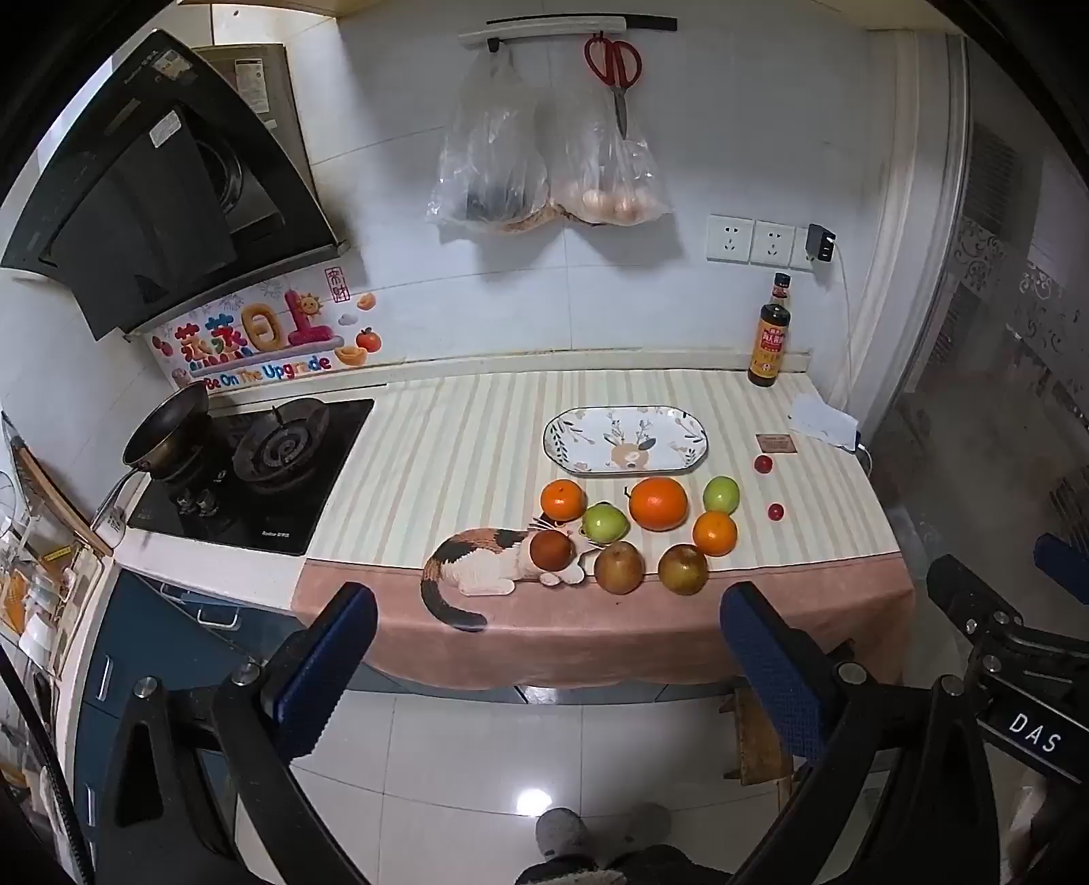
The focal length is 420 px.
(1) Seen from the camera, does reaching the sauce bottle at pixel [773, 324] from its right put the hand between the printed cat at pixel [478, 560] and the sauce bottle at pixel [773, 324]?
Solution: no
(2) Pushing a blind up over this picture from the bottom, which disappears first: the sauce bottle at pixel [773, 324] or the printed cat at pixel [478, 560]?
Solution: the printed cat
(3) Suppose a bug flipped the camera feed horizontally. Would the sauce bottle at pixel [773, 324] then show up to the right or left of the printed cat at pixel [478, 560]?
Solution: left
(4) Sweeping your gaze down the frame from its upper edge, which would you notice first, the printed cat at pixel [478, 560] or the sauce bottle at pixel [773, 324]?
Solution: the sauce bottle
